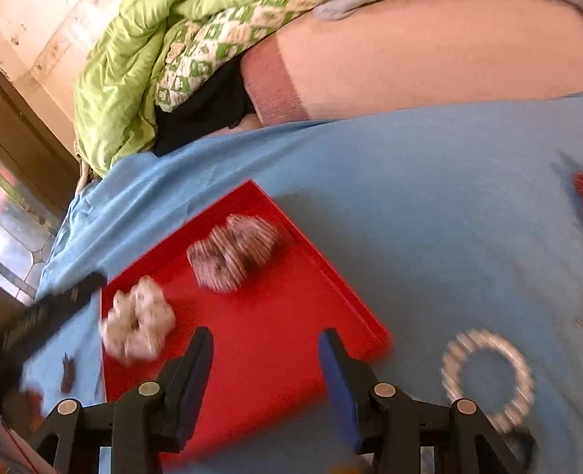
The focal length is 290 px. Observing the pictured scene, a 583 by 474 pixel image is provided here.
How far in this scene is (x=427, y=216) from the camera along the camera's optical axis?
9.54 inches

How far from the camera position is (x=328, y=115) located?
44.7 centimetres

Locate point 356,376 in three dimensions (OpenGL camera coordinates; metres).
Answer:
(0.022, -0.044, -0.082)

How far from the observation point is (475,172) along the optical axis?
0.25 m

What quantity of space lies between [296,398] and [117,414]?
0.388 ft

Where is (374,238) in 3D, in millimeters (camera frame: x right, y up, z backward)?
(75, 0, -250)

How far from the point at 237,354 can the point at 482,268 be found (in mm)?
212

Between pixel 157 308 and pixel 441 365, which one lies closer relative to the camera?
pixel 441 365

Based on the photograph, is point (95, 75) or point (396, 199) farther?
point (95, 75)

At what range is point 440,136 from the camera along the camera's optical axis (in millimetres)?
309

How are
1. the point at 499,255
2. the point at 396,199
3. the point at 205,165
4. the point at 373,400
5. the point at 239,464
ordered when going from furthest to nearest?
the point at 205,165
the point at 396,199
the point at 499,255
the point at 239,464
the point at 373,400

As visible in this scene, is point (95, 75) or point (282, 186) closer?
point (282, 186)

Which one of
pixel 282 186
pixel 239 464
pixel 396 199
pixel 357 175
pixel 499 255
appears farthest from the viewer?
pixel 282 186

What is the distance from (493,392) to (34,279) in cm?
117.7

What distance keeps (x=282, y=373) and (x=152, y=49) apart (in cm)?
62.0

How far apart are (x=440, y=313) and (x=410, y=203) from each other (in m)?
0.12

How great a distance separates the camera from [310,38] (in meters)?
0.38

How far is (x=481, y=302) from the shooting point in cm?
17.4

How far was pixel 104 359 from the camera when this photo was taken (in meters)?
0.22

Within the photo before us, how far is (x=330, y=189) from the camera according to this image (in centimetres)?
31.5

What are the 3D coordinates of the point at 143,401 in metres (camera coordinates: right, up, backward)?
(-0.040, -0.045, -0.061)

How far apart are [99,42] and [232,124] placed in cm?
46.5

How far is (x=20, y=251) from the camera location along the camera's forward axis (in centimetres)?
65.1
